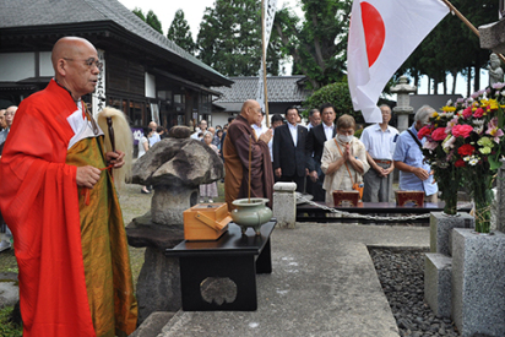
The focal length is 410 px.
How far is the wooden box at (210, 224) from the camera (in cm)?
273.2
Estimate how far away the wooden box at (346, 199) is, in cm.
525.0
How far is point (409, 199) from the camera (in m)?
5.250
